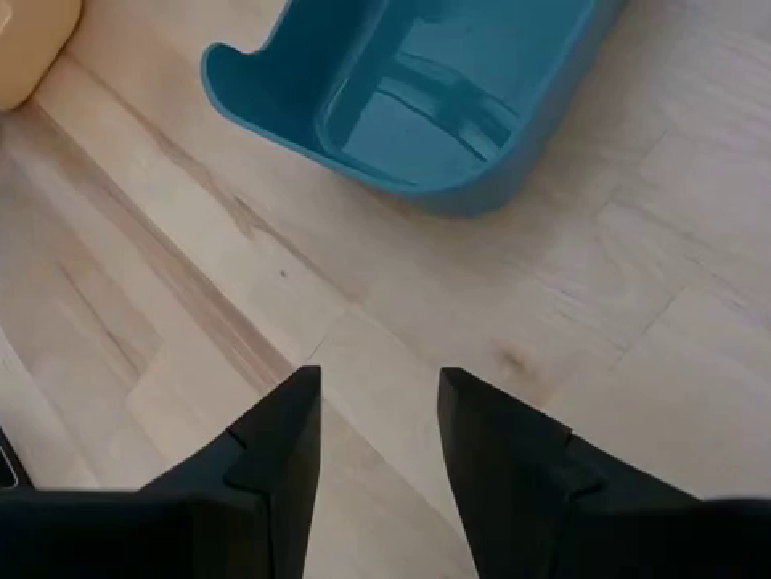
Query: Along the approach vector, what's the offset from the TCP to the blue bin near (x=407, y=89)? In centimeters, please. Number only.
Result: 19.1
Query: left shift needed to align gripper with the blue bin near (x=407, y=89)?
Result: No.
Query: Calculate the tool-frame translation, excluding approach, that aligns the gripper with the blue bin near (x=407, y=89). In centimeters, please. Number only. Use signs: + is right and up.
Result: [2.7, 6.0]
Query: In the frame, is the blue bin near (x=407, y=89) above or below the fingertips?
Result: Above.
